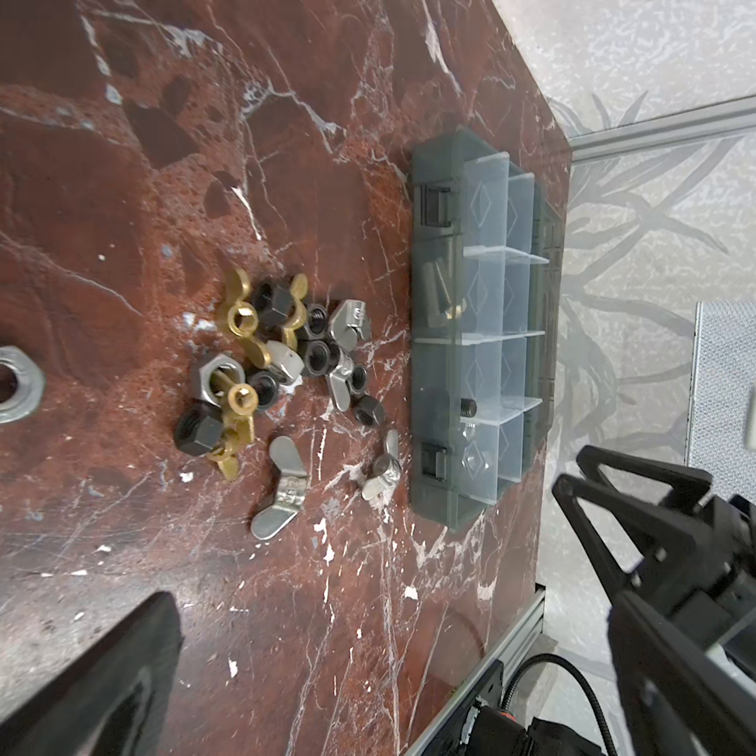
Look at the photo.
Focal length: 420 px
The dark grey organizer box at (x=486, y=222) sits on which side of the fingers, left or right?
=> Right
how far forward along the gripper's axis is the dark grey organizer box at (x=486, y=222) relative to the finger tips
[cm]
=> About 32.3 centimetres
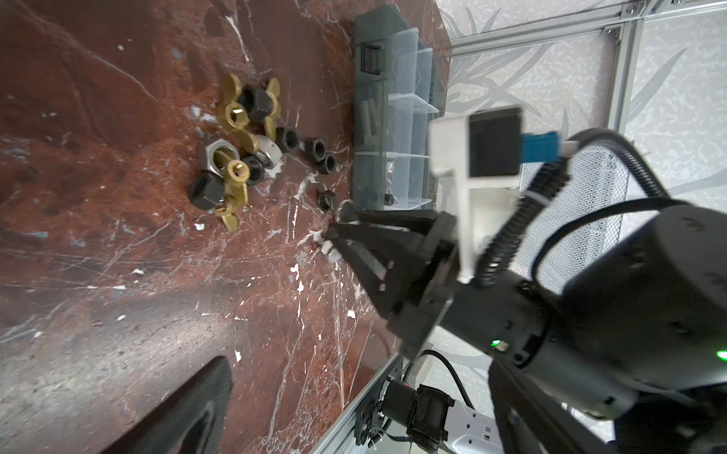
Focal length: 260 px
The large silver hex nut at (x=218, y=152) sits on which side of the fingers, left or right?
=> Left
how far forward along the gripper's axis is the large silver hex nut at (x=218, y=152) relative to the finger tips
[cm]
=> About 11.4 centimetres
